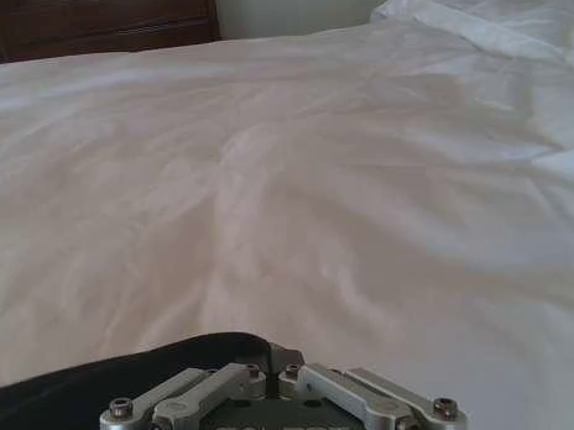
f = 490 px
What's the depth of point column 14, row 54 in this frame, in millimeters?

2386 mm

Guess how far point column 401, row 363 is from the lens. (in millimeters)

261 mm

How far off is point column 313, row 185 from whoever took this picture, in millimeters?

411 mm

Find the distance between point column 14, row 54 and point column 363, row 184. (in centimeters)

257.4 cm

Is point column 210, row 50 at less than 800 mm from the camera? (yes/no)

no

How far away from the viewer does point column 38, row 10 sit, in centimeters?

231.1 cm

